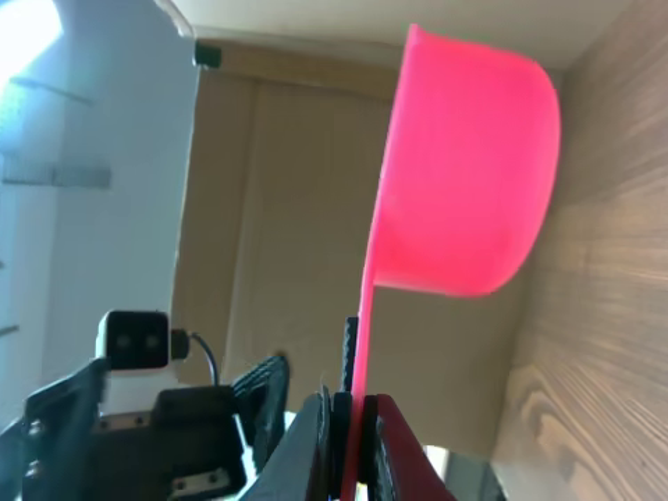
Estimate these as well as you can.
Q1. How far apart are the spot at column 375, row 67 and the pink scoop cup at column 468, row 167 in real space, point to point (centimeters)?
A1. 88.7

Q2. How far is the spot at column 245, row 145 from the spot at column 153, row 177 (centimeters)?
A2. 149.5

Q3. For this image, determine the depth of the pink scoop cup at column 468, row 167. Measure in centimeters.
A3. 11.7

Q4. What's the camera's distance to the spot at column 223, row 352 (centimeters)?
A4. 99.4

Q5. In this picture, how far from the camera is the spot at column 86, row 28 (centimeters)?
A5. 226.7

